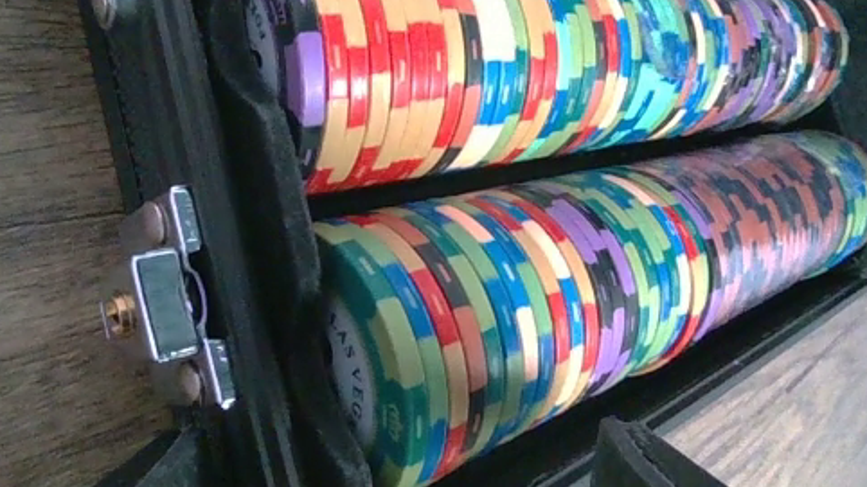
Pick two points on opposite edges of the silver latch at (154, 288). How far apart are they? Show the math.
Physical span ≈ 2.5 cm
Endpoints: (137, 210), (180, 405)
Apparent span = √((180 − 137)² + (405 − 210)²) = 200 px
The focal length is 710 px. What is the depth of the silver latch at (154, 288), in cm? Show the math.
Depth = focal length × physical span / apparent span = 710 × 2.5 / 200 = 8.9 cm
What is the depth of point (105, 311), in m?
0.087
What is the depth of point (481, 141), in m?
0.110
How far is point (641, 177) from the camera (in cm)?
13.3
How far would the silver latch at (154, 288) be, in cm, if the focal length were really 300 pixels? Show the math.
Depth = focal length × physical span / apparent span = 300 × 2.5 / 200 = 3.8 cm
